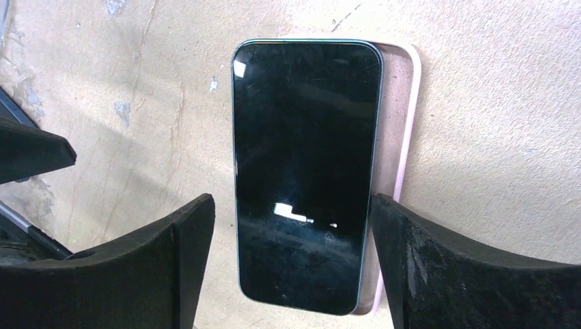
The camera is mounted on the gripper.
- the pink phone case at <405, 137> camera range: 0.142 m
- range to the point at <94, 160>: 0.244 m
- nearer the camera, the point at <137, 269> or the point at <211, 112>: the point at <137, 269>
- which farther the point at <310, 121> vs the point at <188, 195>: the point at <188, 195>
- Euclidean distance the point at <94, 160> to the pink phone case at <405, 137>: 0.242 m
